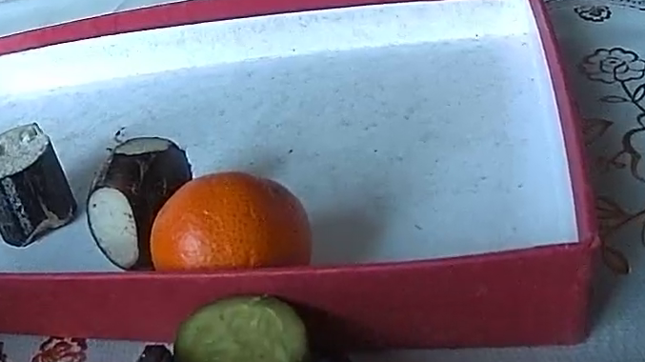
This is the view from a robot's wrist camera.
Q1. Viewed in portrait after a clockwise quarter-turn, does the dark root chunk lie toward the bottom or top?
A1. top

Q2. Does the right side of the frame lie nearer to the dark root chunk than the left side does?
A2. no

